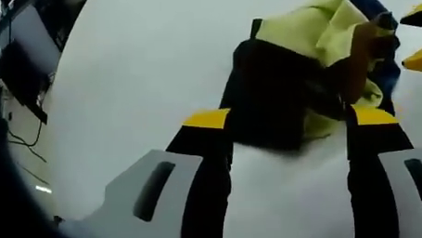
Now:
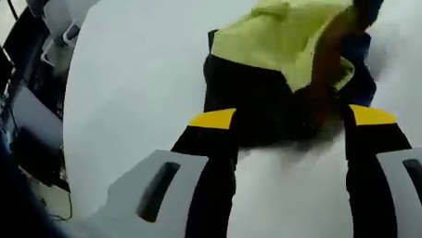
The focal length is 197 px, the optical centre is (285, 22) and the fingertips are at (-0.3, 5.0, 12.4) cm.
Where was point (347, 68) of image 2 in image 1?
[373, 93]
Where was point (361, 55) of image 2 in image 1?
[389, 86]
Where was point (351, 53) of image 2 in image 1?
[378, 79]
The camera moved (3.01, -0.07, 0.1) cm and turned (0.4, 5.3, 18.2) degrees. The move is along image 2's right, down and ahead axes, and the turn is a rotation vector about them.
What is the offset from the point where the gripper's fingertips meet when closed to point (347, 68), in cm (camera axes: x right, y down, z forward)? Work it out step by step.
In image 1: (373, 93)
Lens distortion: too large to triangulate
Depth ~ 19.0 cm
Right of the camera ~ 6.3 cm
Down from the camera ~ 4.7 cm
From the fingertips = (right, down, depth) - fingertips = (6.3, 4.7, 19.0) - (-0.3, 5.0, 12.4) = (6.6, -0.3, 6.6) cm
Would the fingertips close on that exact spot? no
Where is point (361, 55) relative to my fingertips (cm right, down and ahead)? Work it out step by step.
In image 1: (389, 86)
Lens distortion: too large to triangulate
Depth ~ 20.5 cm
Right of the camera ~ 8.4 cm
Down from the camera ~ 3.7 cm
From the fingertips = (right, down, depth) - fingertips = (8.4, 3.7, 20.5) - (-0.3, 5.0, 12.4) = (8.7, -1.3, 8.1) cm
Would the fingertips close on that exact spot? no
